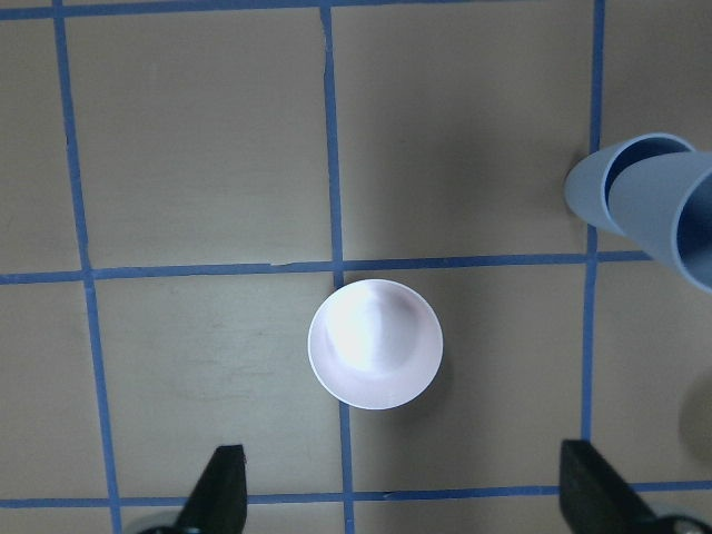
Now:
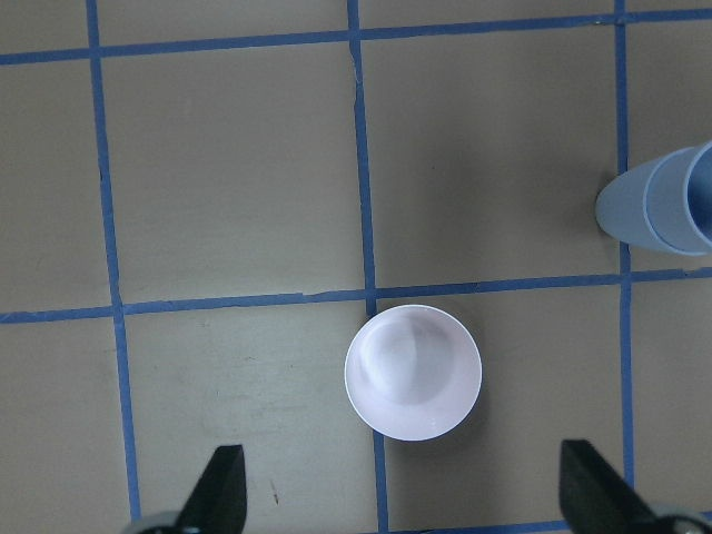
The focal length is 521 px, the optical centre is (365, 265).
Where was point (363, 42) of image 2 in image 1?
[333, 9]
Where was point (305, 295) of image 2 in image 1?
[273, 265]
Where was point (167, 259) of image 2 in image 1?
[136, 226]
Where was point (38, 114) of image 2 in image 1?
[2, 75]
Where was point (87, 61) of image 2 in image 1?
[50, 21]
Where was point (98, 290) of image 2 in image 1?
[67, 255]
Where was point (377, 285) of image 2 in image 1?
[344, 257]
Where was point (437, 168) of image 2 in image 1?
[407, 142]
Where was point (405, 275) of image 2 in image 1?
[372, 248]
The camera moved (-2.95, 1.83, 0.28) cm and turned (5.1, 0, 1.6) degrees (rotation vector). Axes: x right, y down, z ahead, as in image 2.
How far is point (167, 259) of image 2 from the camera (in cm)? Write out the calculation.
Match in image 1: (136, 226)
Lens distortion: small
Without the rotation = (136, 226) rotated by (-5.1, 0, -1.6) degrees = (136, 279)
Disparity in x = 136 − 167 = -31 px
Pixels from centre = 136 − 365 = -229 px
Depth = (focal length × move right − pixels from centre × move ahead) ÷ disparity = (521 × (-2.95) − (-229) × 0.28) ÷ (-31) = (-1536.95 − (-64.12)) ÷ (-31) = -1472.83 ÷ (-31) = 47.5 cm
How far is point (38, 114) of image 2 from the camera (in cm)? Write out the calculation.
Match in image 1: (2, 75)
Lens distortion: small
Without the rotation = (2, 75) rotated by (-5.1, 0, -1.6) degrees = (7, 136)
Disparity in x = 7 − 38 = -31 px
Pixels from centre = 7 − 365 = -358 px
Depth = (focal length × move right − pixels from centre × move ahead) ÷ disparity = (521 × (-2.95) − (-358) × 0.28) ÷ (-31) = (-1536.95 − (-100.24)) ÷ (-31) = -1436.71 ÷ (-31) = 46.3 cm
